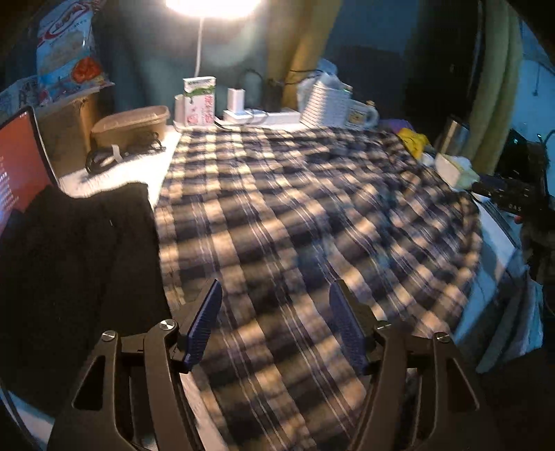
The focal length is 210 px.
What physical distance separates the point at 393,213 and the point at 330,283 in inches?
6.38

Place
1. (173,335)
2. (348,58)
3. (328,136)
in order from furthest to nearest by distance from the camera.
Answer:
(348,58) → (328,136) → (173,335)

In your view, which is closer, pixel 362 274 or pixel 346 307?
pixel 346 307

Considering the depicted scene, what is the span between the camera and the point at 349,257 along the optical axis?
0.619 ft

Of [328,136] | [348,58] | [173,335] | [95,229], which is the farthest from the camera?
[348,58]

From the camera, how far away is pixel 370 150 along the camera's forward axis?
1.244 feet

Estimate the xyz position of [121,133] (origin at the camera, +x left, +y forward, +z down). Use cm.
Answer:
(28.0, 28.6, -17.5)

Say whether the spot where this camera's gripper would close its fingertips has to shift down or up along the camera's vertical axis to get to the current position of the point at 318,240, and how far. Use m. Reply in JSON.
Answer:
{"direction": "up", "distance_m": 0.025}

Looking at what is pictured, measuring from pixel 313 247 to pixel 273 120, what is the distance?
0.389 metres

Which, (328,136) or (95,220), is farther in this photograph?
(328,136)

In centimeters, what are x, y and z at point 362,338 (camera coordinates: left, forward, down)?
(-3.3, 6.9, 4.1)

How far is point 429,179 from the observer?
28.4 cm

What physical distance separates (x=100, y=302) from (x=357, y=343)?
0.584ft

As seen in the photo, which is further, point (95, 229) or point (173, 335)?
point (95, 229)

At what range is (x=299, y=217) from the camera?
0.671 feet

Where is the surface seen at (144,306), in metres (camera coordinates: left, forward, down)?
(0.099, 0.132, 0.057)

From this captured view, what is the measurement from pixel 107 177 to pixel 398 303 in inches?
16.32

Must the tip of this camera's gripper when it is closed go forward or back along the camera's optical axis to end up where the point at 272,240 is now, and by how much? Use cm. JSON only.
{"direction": "forward", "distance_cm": 5.5}

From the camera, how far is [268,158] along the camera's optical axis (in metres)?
0.325

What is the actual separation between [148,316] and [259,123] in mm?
447

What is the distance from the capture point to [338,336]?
0.145 metres

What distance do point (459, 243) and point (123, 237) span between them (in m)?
0.403

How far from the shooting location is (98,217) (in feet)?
0.557

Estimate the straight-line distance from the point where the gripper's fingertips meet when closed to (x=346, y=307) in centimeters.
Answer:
5.2

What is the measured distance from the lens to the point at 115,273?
0.462 ft

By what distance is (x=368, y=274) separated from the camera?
17.8 cm

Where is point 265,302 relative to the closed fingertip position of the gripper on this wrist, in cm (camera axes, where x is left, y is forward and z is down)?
(0.7, 2.4, 1.9)
